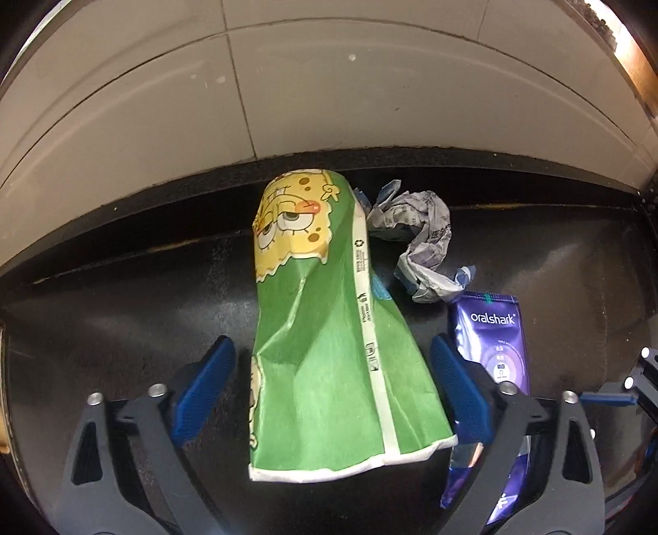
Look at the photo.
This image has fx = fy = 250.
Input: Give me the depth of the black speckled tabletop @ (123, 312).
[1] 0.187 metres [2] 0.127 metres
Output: 2
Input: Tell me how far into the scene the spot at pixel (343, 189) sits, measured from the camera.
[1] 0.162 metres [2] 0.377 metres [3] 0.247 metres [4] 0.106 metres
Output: 4
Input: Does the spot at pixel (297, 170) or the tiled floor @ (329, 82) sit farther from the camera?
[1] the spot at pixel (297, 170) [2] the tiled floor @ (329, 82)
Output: 1
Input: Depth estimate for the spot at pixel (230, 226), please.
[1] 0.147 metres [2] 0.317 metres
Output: 1
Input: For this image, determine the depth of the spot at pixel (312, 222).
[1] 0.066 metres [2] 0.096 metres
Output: 2
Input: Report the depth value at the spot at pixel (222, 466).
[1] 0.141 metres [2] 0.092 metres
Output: 2
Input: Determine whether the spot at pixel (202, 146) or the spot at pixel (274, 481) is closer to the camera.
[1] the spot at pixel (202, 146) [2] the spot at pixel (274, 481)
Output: 2
